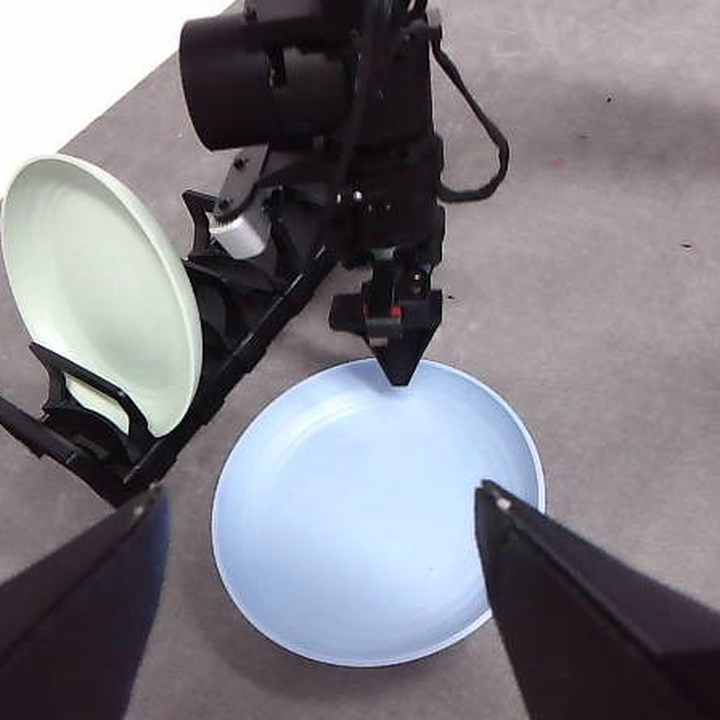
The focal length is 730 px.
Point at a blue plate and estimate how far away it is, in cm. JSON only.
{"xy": [376, 531], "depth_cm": 44.2}
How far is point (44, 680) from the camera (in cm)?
8.5
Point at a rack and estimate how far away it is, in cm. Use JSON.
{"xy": [217, 347], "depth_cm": 54.5}
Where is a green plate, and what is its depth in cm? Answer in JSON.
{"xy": [102, 286], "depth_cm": 50.4}
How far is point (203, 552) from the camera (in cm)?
47.0
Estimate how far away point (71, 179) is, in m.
0.462
